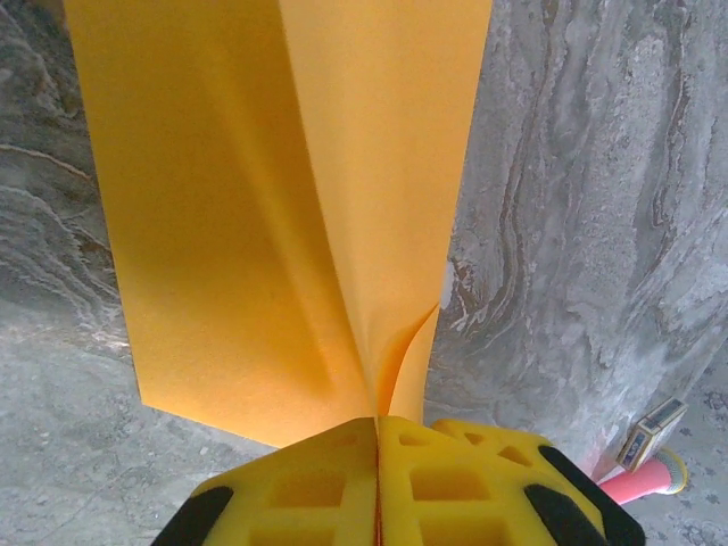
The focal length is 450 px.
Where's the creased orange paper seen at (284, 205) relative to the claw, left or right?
left
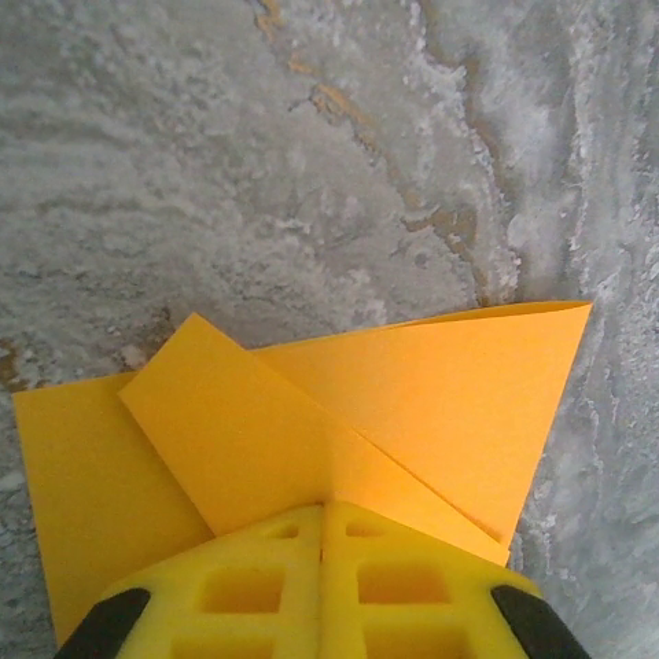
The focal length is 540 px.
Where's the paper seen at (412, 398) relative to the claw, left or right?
right
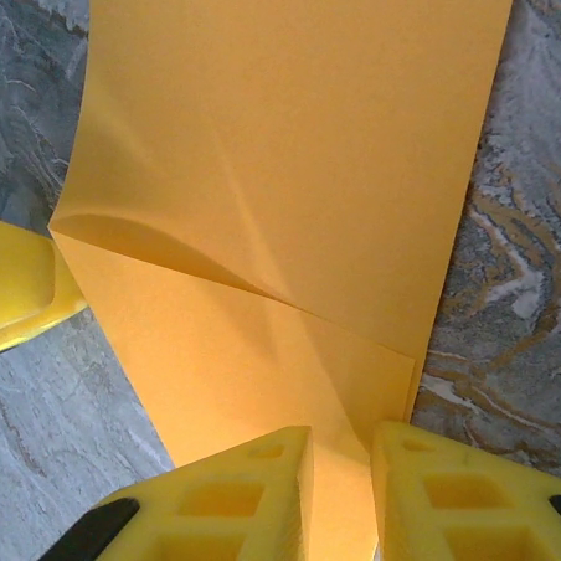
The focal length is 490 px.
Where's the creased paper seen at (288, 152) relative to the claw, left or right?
left
